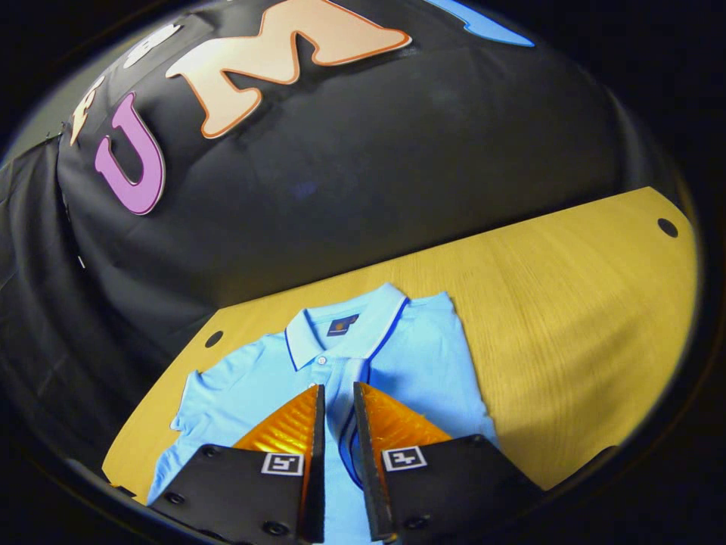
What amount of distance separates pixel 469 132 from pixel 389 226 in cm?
20.4

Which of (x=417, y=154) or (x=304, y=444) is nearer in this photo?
(x=304, y=444)

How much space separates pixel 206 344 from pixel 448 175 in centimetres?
56.8

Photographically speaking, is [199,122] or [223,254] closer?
[199,122]

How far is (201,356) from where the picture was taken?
0.376 metres

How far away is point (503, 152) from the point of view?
0.849 feet

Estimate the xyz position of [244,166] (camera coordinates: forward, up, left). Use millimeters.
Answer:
(308, 190, 177)

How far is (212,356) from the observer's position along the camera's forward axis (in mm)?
359

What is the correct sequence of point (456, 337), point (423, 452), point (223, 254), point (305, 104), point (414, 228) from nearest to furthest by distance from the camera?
1. point (423, 452)
2. point (456, 337)
3. point (305, 104)
4. point (414, 228)
5. point (223, 254)

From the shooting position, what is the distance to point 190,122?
9.74 inches

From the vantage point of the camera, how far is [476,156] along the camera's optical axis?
27.2cm

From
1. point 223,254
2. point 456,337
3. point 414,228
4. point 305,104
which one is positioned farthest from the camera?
point 223,254

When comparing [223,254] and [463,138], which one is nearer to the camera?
[463,138]

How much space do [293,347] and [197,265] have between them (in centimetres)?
32.6

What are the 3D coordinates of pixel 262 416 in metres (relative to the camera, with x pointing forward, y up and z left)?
(0.204, -0.180, 0.106)

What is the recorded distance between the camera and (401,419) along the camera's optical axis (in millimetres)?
94

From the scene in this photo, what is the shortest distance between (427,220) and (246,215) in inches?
11.49

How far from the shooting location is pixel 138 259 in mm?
417

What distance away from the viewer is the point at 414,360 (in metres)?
0.206

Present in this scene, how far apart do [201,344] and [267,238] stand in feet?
1.027

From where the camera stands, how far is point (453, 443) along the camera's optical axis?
0.063 meters

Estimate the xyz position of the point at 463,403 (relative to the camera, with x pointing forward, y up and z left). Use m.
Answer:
(0.143, -0.108, -0.078)

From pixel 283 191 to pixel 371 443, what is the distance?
36.2cm
